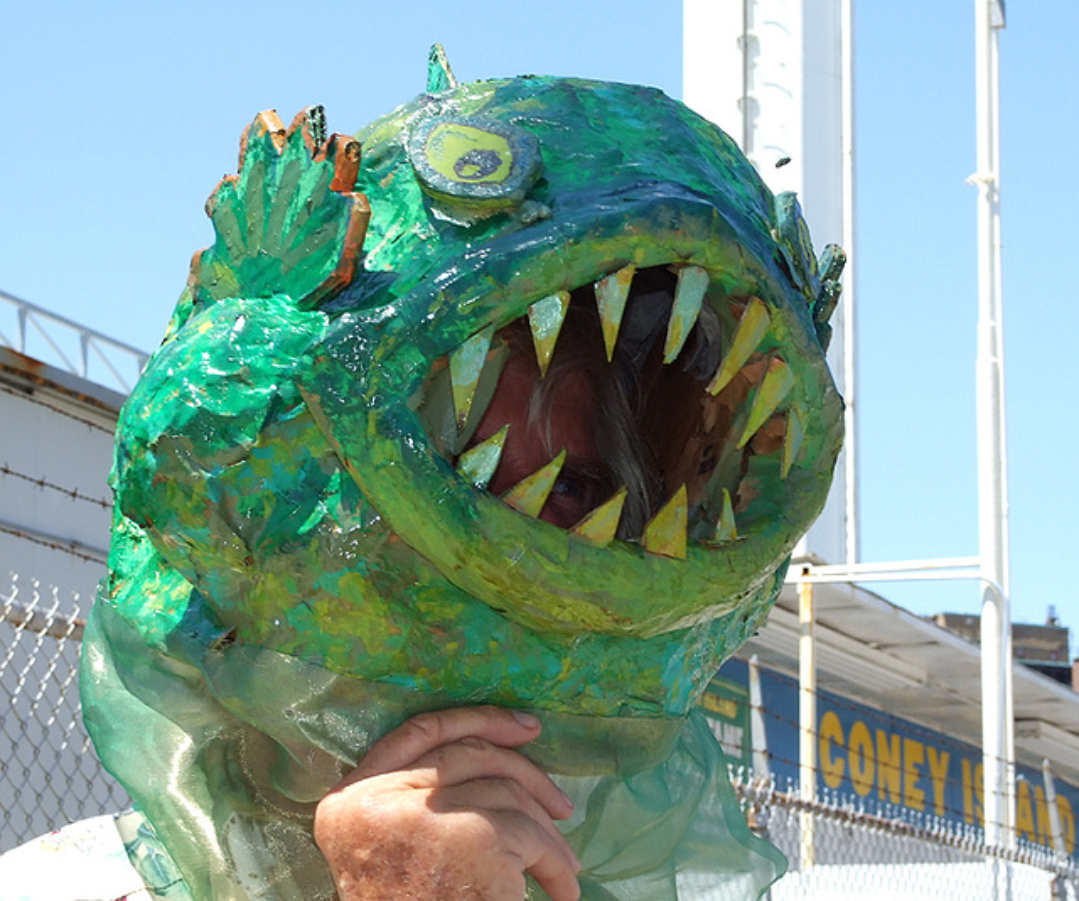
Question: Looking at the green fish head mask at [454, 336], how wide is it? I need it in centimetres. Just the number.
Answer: 44

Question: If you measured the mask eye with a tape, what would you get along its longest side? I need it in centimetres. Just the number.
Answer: 8

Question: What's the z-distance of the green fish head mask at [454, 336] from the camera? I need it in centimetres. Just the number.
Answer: 138

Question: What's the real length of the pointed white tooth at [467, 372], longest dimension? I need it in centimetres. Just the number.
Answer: 6

